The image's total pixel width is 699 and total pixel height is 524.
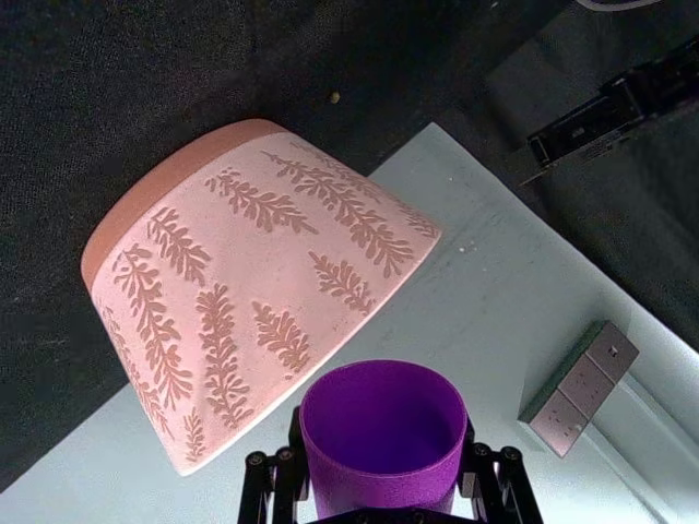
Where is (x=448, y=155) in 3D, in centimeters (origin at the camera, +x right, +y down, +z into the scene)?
(19.6, -21.0, 84.3)

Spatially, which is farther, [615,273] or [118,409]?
[615,273]

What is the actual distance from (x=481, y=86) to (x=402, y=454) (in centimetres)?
72.4

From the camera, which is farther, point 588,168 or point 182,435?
point 588,168

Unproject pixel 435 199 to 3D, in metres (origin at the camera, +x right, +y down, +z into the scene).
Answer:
(0.165, -0.121, 0.821)

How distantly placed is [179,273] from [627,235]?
84.3cm

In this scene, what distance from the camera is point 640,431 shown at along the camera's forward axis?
81.0 centimetres

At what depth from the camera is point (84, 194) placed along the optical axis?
0.404 ft

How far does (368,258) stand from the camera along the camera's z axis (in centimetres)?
12.3

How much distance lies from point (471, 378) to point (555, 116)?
1.582ft

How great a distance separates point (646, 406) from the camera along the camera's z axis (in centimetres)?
82.1

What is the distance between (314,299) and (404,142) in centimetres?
39.7

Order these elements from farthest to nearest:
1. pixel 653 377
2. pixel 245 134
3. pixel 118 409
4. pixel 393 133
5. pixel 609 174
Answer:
pixel 653 377 → pixel 609 174 → pixel 118 409 → pixel 393 133 → pixel 245 134

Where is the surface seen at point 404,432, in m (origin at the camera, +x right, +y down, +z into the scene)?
(0.021, 0.064, 0.161)

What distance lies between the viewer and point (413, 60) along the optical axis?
25.6 centimetres

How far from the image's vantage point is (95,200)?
0.424 ft

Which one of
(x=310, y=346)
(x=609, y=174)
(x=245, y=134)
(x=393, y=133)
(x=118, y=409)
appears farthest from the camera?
(x=609, y=174)

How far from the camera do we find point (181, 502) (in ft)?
2.150

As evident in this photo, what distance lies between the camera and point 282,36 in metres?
0.134

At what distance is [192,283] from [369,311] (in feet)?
0.165

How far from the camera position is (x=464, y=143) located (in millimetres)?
753

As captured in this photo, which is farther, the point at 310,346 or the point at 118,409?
the point at 118,409

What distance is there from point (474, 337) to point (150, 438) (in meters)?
0.570
